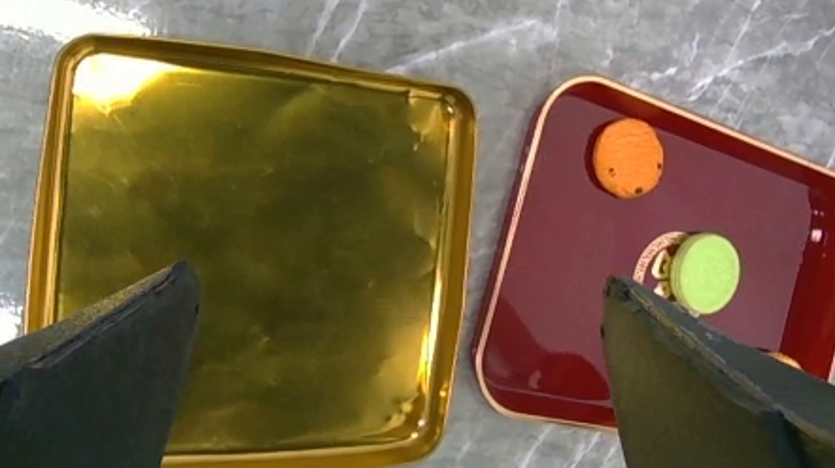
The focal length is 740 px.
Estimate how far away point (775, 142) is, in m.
0.432
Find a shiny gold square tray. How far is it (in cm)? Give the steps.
Pixel: (308, 182)
Opposite edges: (31, 246), (463, 294)
Apparent size = √((463 - 31)² + (294 - 246)²) = 435 px
Actual size ≈ 18.3 cm
Depth = focal length · actual size / apparent size = 740 · 18.3 / 435 = 31.1 cm
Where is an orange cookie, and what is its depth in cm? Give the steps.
Pixel: (628, 153)
Opposite edges: (627, 119), (627, 197)
Apparent size = 197 - 119 = 78 px
Actual size ≈ 4.0 cm
Depth = focal length · actual size / apparent size = 740 · 4.0 / 78 = 37.9 cm
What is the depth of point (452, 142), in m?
0.345
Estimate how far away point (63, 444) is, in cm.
9.7
